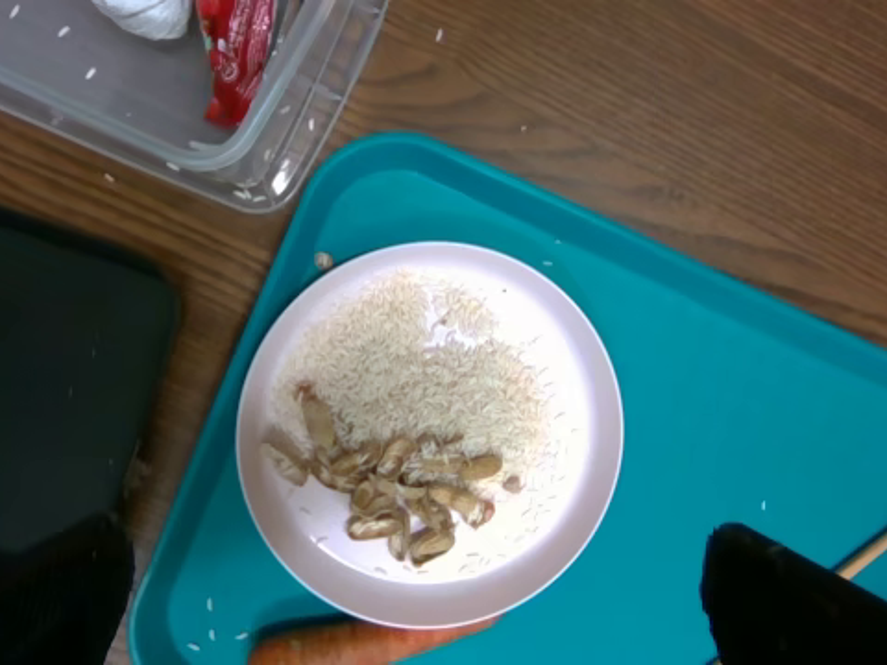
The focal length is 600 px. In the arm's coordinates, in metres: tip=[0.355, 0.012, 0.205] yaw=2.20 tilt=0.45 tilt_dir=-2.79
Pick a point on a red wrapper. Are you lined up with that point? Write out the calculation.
Red wrapper: at (246, 30)
Where the gripper would land: (363, 394)
Error right in the image ≈ -0.050 m
Error up in the image ≈ 0.155 m
Image right, in the arm's axes = (cos(yaw), sin(yaw)) = (cos(2.20), sin(2.20)) = (-0.589, 0.808)
Image up, in the arm's axes = (-sin(yaw), cos(yaw)) = (-0.808, -0.589)
Move = error right * image right + error up * image up = -0.050 * (-0.589, 0.808) + 0.155 * (-0.808, -0.589) = (-0.096, -0.132) m
New position = tip + move = (0.355, 0.012) + (-0.096, -0.132) = (0.259, -0.120) m
Distance to move = sqrt((-0.096)^2 + (-0.132)^2) = 0.163 m
Lined up (within 0.02 m)? 0.163 >= 0.02, so no
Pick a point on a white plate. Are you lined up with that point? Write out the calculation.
White plate: at (461, 592)
Where the gripper would land: (363, 394)
Error right in the image ≈ 0.049 m
Error up in the image ≈ -0.100 m
Image right, in the arm's axes = (cos(yaw), sin(yaw)) = (cos(2.20), sin(2.20)) = (-0.589, 0.808)
Image up, in the arm's axes = (-sin(yaw), cos(yaw)) = (-0.808, -0.589)
Move = error right * image right + error up * image up = 0.049 * (-0.589, 0.808) + (-0.100) * (-0.808, -0.589) = (0.052, 0.098) m
New position = tip + move = (0.355, 0.012) + (0.052, 0.098) = (0.407, 0.110) m
Distance to move = sqrt(0.052^2 + 0.098^2) = 0.111 m
Lined up (within 0.02 m)? 0.111 >= 0.02, so no
